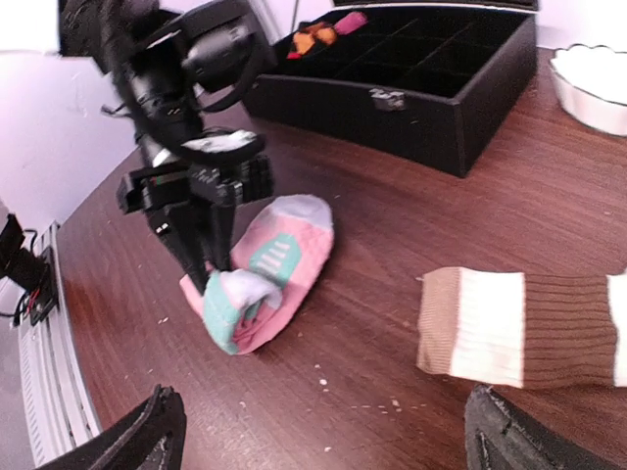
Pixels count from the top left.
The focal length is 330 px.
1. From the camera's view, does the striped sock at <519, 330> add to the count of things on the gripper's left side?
No
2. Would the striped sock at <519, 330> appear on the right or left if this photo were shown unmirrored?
Right
